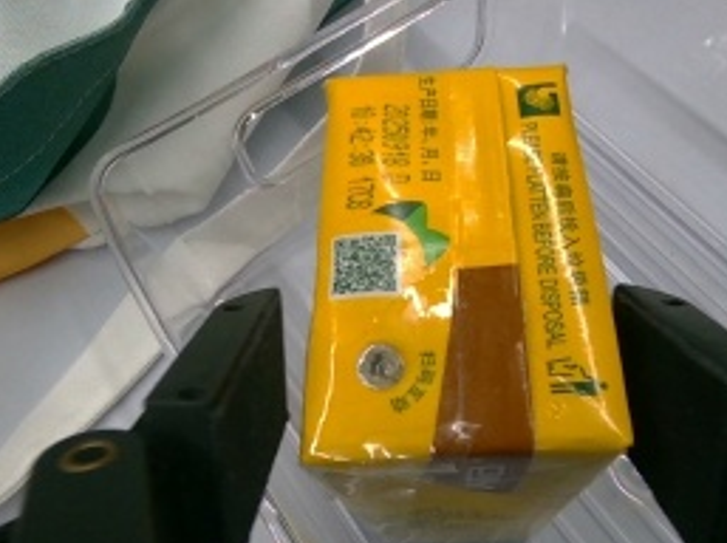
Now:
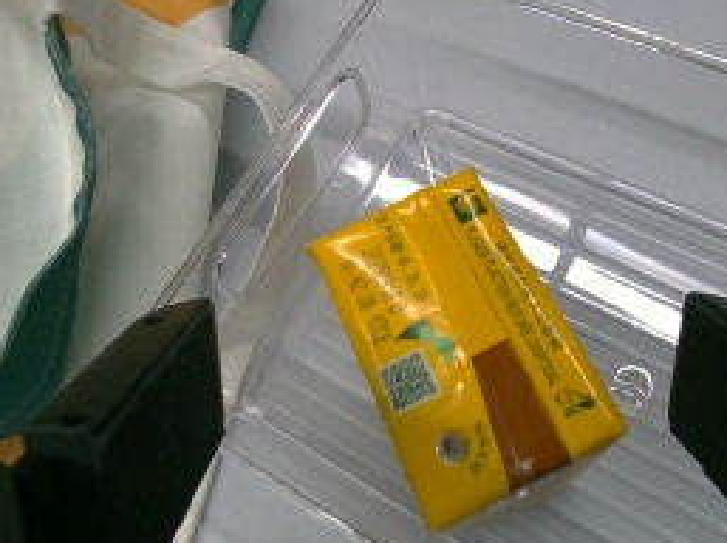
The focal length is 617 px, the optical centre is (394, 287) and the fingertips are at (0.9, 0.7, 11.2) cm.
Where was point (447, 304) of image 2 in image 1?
[460, 197]
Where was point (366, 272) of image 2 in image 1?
[378, 126]
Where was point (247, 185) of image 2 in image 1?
[314, 46]
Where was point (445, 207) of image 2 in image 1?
[510, 92]
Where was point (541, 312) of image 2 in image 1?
[576, 253]
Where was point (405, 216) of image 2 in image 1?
[457, 85]
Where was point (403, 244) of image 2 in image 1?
[438, 113]
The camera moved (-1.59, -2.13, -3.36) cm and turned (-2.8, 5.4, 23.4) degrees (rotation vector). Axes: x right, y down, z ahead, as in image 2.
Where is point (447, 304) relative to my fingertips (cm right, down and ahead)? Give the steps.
Match in image 1: (460, 197)
Lens distortion: small
With the camera's turn undone = (460, 197) rotated by (2.8, -5.4, -23.4) degrees = (356, 160)
Disparity in y = 160 - 304 = -144 px
Pixels from centre = 160 - 287 = -127 px
Depth = (focal length × move down - pixels from centre × move ahead) / disparity = (617 × (-2.13) - (-127) × (-3.36)) / (-144) = (-1314.21 - 426.72) / (-144) = -1740.93 / (-144) = 12.1 cm
Right of the camera = (x - centre x) × depth / focal length = (447 - 394) × 12.1 / 617 = 1.0 cm
Down from the camera = (y - centre y) × depth / focal length = (304 - 287) × 12.1 / 617 = 0.3 cm
Offset = (right, down, depth) - fingertips = (1.0, 0.3, 12.1) - (0.9, 0.7, 11.2) = (0.1, -0.4, 0.9) cm
Would closing now pinch that exact spot? maybe
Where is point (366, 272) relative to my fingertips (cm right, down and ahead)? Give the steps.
Match in image 1: (378, 126)
Lens distortion: small
With the camera's turn undone = (378, 126) rotated by (2.8, -5.4, -23.4) degrees = (250, 124)
Disparity in y = 124 - 272 = -148 px
Pixels from centre = 124 - 287 = -163 px
Depth = (focal length × move down - pixels from centre × move ahead) / disparity = (617 × (-2.13) - (-163) × (-3.36)) / (-148) = (-1314.21 - 547.68) / (-148) = -1861.89 / (-148) = 12.6 cm
Right of the camera = (x - centre x) × depth / focal length = (366 - 394) × 12.6 / 617 = -0.6 cm
Down from the camera = (y - centre y) × depth / focal length = (272 - 287) × 12.6 / 617 = -0.3 cm
Offset = (right, down, depth) - fingertips = (-0.6, -0.3, 12.6) - (0.9, 0.7, 11.2) = (-1.5, -1.0, 1.4) cm
Would closing now pinch that exact spot? no
